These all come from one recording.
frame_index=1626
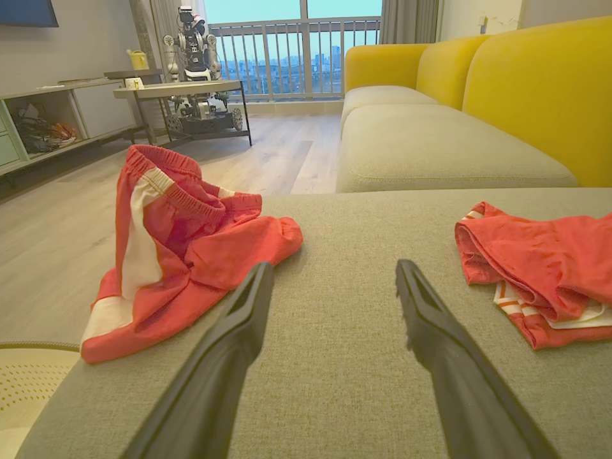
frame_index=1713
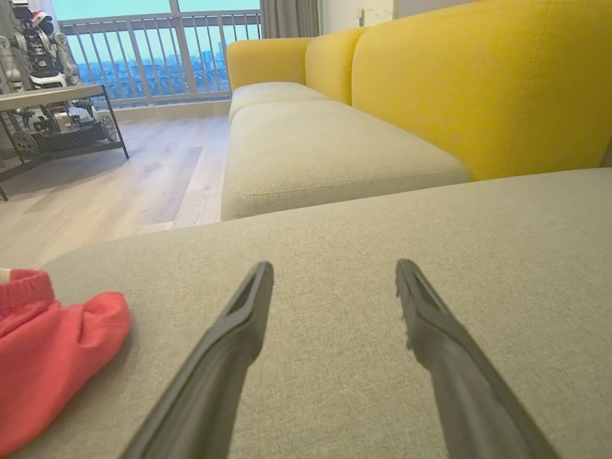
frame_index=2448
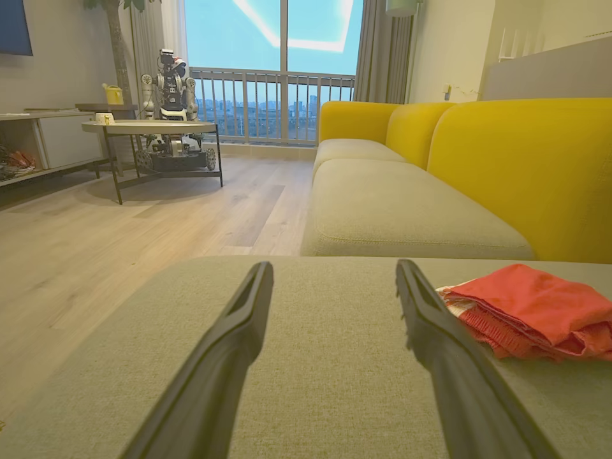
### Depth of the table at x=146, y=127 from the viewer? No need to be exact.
~1.9 m

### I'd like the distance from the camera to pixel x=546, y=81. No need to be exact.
~1.2 m

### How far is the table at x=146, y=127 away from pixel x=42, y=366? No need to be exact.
~1.5 m

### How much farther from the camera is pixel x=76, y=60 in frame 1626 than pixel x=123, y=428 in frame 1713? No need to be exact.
2.4 m

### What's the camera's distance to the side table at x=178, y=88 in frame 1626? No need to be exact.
~2.0 m

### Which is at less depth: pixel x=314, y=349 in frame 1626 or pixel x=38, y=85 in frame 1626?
pixel x=314, y=349 in frame 1626

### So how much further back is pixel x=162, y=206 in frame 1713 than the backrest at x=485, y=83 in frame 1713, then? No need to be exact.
~0.8 m

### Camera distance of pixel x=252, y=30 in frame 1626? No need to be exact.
~3.8 m

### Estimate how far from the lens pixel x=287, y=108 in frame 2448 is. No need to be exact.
~4.0 m

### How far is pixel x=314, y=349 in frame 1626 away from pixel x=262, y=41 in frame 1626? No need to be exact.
~4.3 m

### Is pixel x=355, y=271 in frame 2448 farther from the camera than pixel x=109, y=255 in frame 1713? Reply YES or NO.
YES

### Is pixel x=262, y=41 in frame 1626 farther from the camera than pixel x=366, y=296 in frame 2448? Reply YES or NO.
YES

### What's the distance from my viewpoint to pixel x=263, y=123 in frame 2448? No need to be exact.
~4.1 m

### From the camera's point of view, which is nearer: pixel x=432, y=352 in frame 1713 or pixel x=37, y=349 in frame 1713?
pixel x=432, y=352 in frame 1713

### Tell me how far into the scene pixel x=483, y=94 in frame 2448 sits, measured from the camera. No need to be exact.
~1.8 m

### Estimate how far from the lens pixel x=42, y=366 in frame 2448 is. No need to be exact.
~0.8 m

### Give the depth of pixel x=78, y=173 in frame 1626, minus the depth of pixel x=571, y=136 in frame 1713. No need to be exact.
1.5 m

